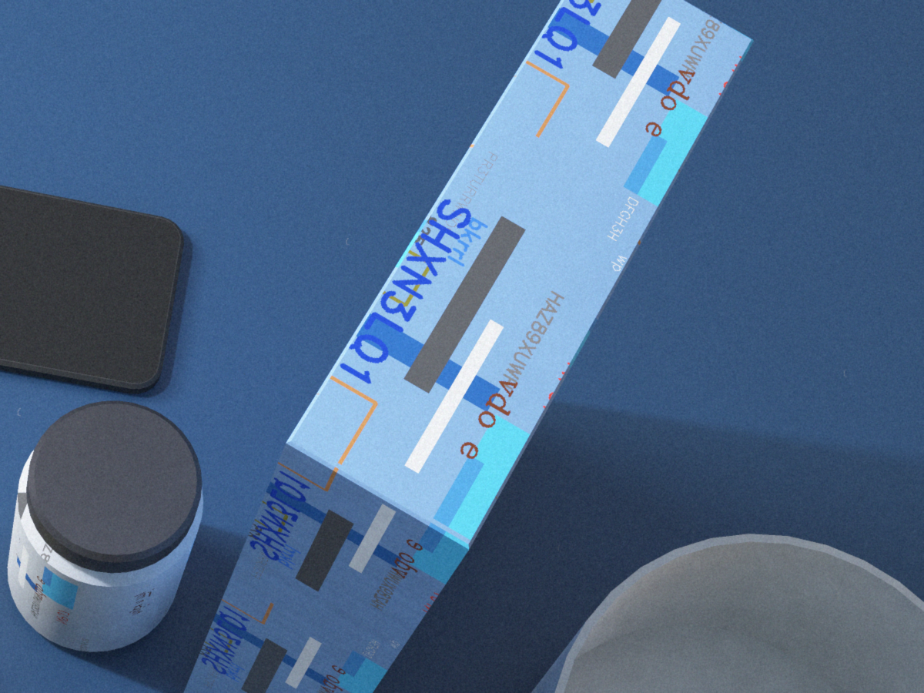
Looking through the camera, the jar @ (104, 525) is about 778 mm away.
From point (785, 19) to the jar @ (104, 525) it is 435 mm.
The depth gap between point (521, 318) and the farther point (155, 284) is 312 mm.
